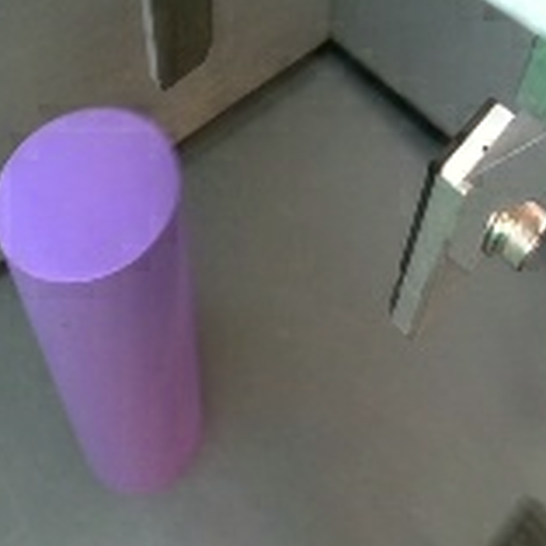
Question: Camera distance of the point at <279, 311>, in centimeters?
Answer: I'd estimate 25.1 cm.

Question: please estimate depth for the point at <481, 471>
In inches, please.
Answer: The point at <481, 471> sits about 8.6 in away.

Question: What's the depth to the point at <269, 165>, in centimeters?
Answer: 29.8 cm.

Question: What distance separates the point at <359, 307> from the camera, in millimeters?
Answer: Roughly 254 mm from the viewpoint.

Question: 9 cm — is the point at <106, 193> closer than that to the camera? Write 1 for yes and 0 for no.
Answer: 0

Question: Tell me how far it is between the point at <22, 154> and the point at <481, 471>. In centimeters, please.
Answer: Estimated: 18.7 cm.

